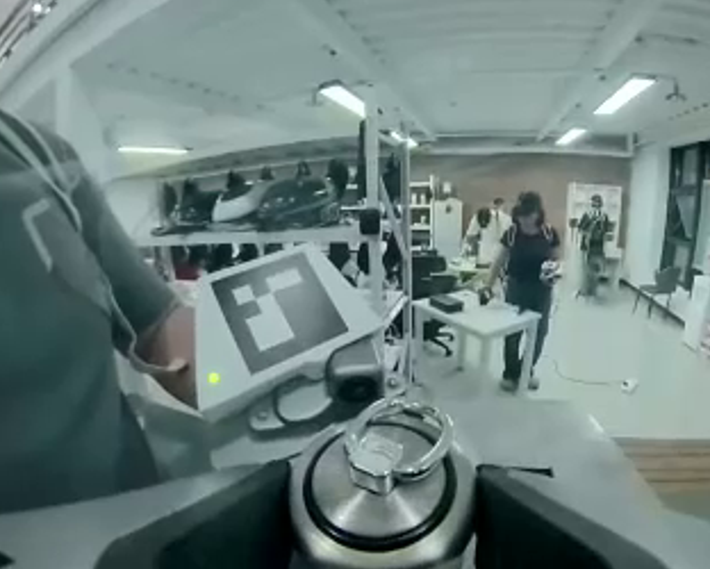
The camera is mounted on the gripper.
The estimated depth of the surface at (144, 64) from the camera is 249cm.
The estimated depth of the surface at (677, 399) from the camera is 206cm.
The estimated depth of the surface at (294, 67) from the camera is 293cm.
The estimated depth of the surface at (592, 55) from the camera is 214cm.
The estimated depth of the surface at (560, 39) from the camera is 213cm.
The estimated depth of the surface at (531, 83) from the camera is 312cm.
